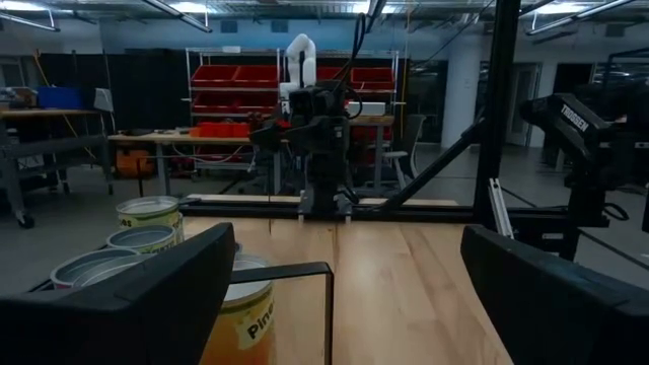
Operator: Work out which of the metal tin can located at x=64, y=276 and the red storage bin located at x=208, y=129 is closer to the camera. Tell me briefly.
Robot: The metal tin can is closer.
